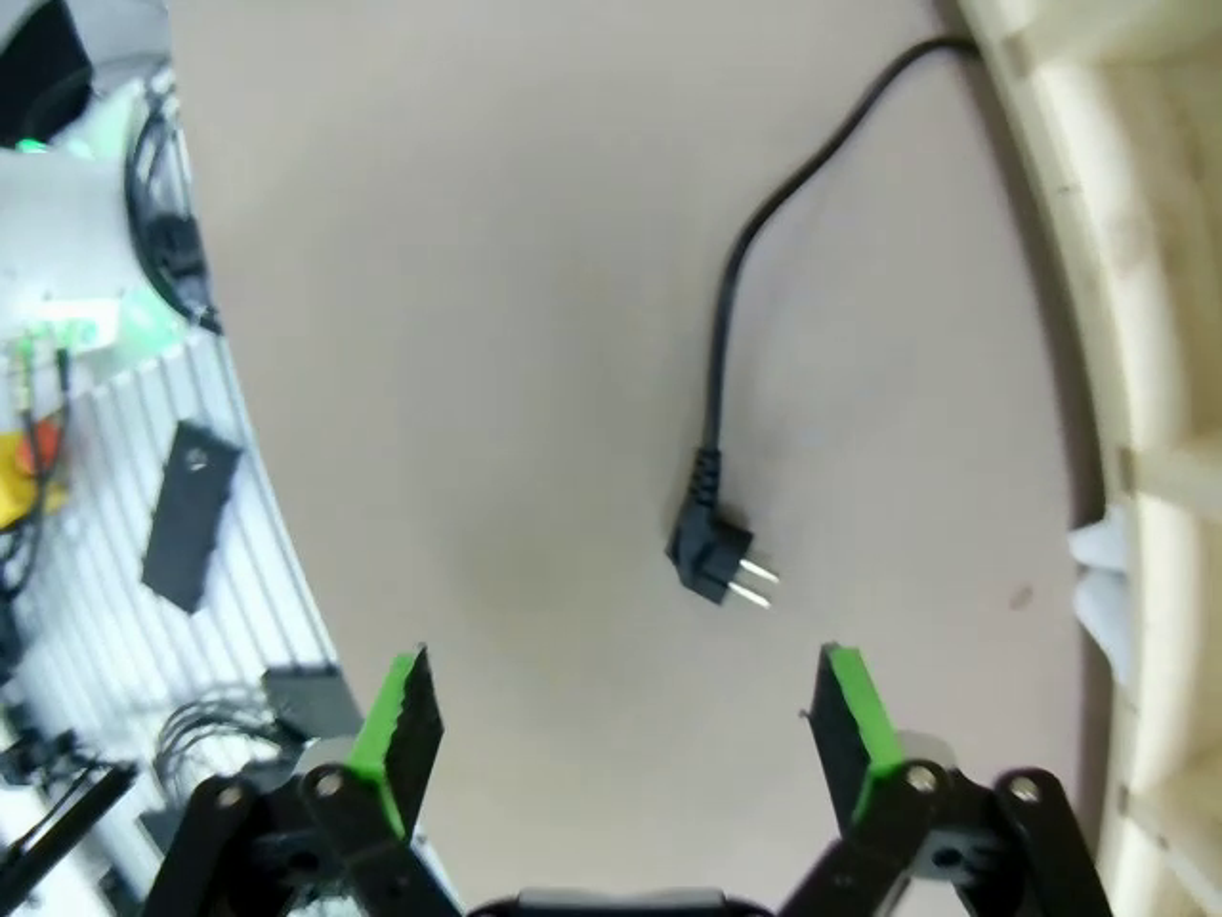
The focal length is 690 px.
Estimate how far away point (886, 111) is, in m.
0.281
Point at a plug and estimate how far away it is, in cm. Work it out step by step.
Location: (707, 549)
Endpoints: (671, 557), (737, 527)
Apparent size = √((737 − 671)² + (557 − 527)²) = 72 px
Physical size ≈ 3.2 cm
Depth = focal length × physical size / apparent size = 690 × 3.2 / 72 = 30.7 cm
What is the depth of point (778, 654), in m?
0.329
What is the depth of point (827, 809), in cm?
34.5
